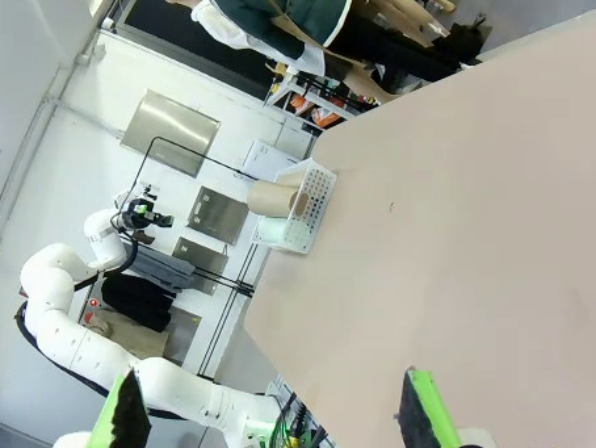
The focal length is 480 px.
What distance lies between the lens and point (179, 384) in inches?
40.74

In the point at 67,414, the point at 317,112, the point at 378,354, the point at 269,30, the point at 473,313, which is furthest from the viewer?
the point at 67,414

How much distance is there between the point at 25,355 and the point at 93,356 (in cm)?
374.4

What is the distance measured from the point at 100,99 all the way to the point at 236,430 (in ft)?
12.888

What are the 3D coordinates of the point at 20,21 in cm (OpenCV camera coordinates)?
(-180.6, -136.1, 256.0)

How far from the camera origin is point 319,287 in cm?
91.0

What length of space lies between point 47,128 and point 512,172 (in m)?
4.462

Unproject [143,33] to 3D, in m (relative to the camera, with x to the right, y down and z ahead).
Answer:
(-1.499, -1.899, 4.270)

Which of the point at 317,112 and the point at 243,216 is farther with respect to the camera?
the point at 243,216

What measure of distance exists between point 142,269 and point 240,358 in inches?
47.57

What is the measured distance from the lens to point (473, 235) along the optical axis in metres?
0.546

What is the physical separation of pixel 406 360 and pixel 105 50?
4.515 metres

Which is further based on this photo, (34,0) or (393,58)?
(34,0)

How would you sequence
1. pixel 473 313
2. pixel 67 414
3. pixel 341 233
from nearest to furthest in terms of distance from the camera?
pixel 473 313 < pixel 341 233 < pixel 67 414

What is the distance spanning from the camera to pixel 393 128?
2.908 ft

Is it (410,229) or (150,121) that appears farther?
(150,121)

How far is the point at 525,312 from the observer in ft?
1.375

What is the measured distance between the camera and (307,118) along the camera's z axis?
378.1 centimetres

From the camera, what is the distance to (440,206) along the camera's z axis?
0.638 metres

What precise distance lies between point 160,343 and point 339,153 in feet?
11.723

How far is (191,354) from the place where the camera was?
4.399 meters

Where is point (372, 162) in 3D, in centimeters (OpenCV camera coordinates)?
(14.6, -12.1, 92.1)

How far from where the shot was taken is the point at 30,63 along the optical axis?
3.091 meters
